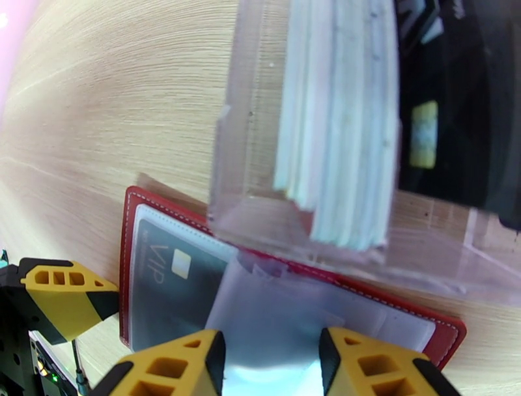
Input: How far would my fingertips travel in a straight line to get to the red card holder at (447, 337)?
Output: 6.6 cm
